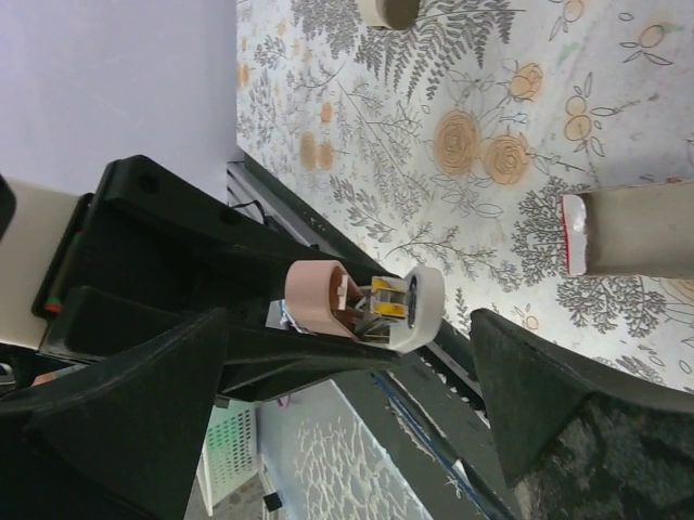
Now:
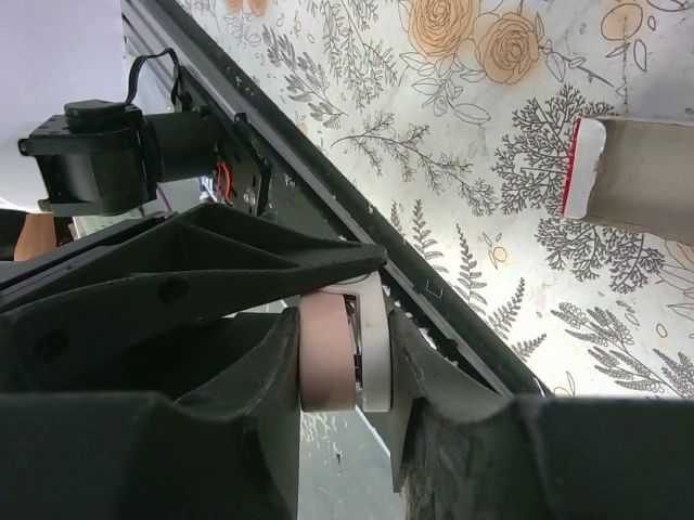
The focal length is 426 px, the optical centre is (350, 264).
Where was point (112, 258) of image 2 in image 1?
moved
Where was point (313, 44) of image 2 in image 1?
[367, 182]
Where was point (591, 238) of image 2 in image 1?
[601, 293]
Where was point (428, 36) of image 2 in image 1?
[448, 161]
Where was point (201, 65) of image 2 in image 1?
[284, 213]
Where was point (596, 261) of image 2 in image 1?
[611, 312]
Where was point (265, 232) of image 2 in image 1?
moved
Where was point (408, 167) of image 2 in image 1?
[447, 262]
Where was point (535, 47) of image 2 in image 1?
[523, 154]
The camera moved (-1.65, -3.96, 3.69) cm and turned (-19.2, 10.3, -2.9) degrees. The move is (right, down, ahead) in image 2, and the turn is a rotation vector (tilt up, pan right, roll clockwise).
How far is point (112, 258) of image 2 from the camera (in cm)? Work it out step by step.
Same point in image 1: it moved, so can't triangulate
Depth: about 12.7 cm
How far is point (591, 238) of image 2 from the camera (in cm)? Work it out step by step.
Same point in image 1: (601, 293)
Lens distortion: small
Corrected for the turn = (601, 293) rotated by (19.2, -10.3, 2.9) degrees = (514, 161)
Shift in x = 514 - 591 = -77 px
Pixels from centre = 514 - 350 = 164 px
Depth = (focal length * move right - pixels from centre * move ahead) / shift = (426 * (-1.65) - 164 * 3.69) / (-77) = (-702.9 - 605.16) / (-77) = -1308.06 / (-77) = 17.0 cm
